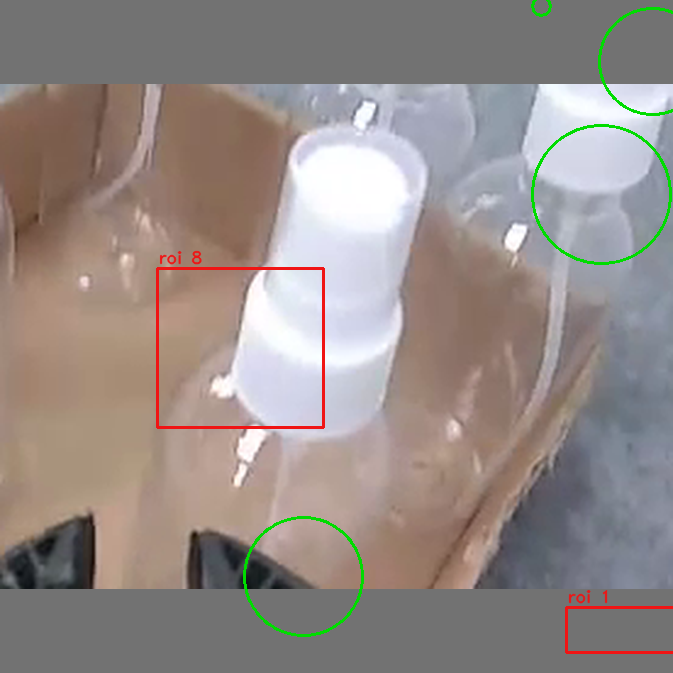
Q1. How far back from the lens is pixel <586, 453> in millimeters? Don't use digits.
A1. Three hundred twenty-four millimetres.

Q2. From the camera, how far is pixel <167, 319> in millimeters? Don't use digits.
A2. Three hundred fifteen millimetres.

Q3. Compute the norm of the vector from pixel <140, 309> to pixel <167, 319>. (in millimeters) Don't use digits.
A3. Eight millimetres.

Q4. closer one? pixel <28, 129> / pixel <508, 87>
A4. Pixel <28, 129>.

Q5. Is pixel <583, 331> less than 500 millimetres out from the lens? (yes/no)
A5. Yes.

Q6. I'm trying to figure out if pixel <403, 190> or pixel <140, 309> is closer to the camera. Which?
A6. Pixel <403, 190>.

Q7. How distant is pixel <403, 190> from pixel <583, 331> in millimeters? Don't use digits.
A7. One hundred seven millimetres.

